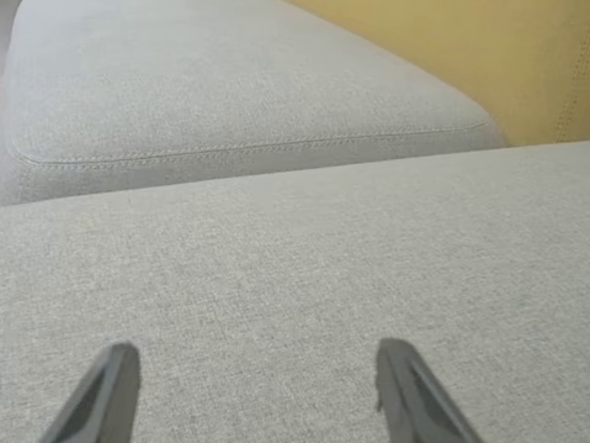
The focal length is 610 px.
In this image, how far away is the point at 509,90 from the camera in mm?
739

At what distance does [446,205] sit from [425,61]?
578mm

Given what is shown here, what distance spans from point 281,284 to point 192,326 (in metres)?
0.05

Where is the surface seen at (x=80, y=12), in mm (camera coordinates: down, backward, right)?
(-337, -977, -348)

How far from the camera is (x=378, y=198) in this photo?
1.268 feet

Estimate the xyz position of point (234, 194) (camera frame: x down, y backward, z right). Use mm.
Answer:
(-17, -390, -40)

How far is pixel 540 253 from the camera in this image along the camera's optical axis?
0.32 metres

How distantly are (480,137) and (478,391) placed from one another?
51.9 centimetres

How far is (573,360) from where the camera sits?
0.25 m

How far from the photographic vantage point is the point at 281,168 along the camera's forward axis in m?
0.62

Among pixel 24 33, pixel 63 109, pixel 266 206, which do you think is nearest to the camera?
pixel 266 206

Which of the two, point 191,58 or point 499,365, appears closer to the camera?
point 499,365

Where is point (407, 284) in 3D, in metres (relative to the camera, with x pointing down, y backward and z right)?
(0.030, -0.292, 0.053)

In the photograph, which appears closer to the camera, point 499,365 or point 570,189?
point 499,365

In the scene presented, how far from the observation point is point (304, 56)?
2.525 ft

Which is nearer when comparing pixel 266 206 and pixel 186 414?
pixel 186 414

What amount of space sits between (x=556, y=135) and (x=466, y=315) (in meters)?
0.50

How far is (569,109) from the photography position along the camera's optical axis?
690mm

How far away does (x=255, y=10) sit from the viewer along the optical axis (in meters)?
1.03

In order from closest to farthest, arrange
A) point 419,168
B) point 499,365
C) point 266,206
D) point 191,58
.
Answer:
point 499,365 < point 266,206 < point 419,168 < point 191,58

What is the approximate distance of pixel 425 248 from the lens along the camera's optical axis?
0.32m

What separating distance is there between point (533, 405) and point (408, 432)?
6.51 inches

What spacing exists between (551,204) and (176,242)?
9.06 inches
